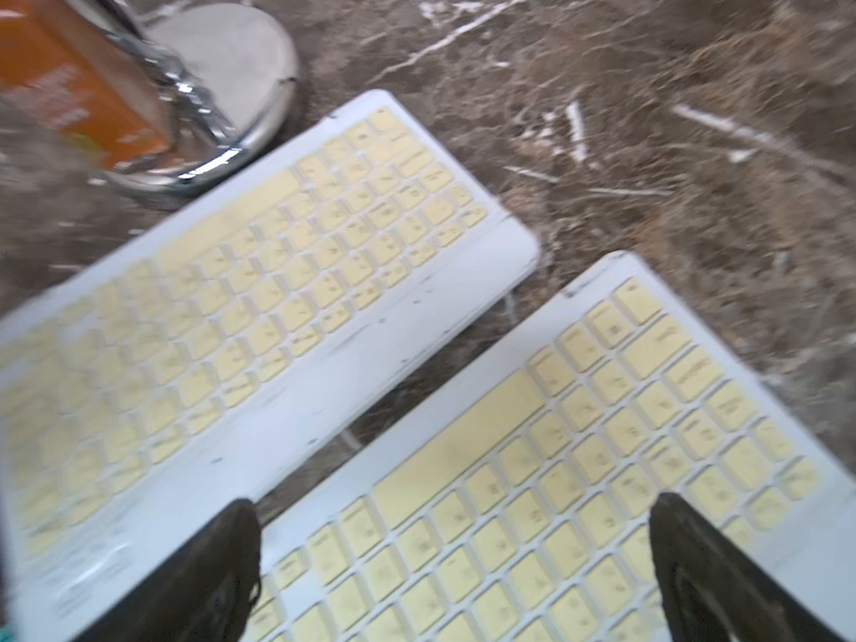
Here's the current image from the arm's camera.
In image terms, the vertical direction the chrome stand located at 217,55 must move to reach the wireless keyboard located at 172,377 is down.
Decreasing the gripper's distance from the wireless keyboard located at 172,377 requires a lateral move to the left.
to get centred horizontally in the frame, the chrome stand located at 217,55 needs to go right.
